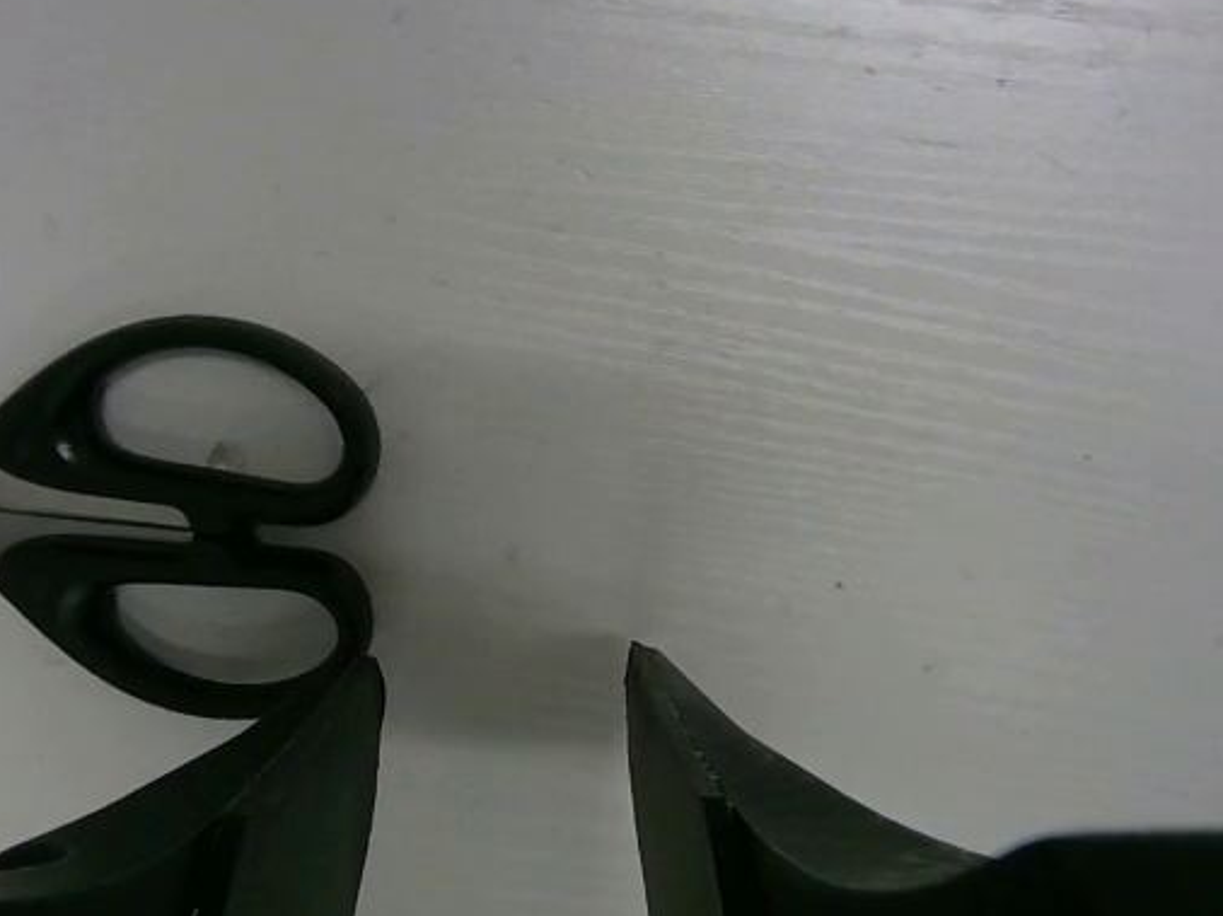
Q1. What is the maximum extent of the handle @ (x=51, y=438) in cm?
A1. 5.3 centimetres

Q2. Could you tell me the width of the handle @ (x=51, y=438) in cm?
A2. 3.0 centimetres

Q3. Give me the range from the camera to the scissors @ (x=78, y=518). [cm]
A3. 15.1 centimetres

Q4. Give me the direct distance from the scissors @ (x=78, y=518) to the handle @ (x=51, y=438). [cm]
A4. 1.3 centimetres

Q5. In this picture, how far from the camera is the handle @ (x=51, y=438) in cm?
A5. 14.5 centimetres

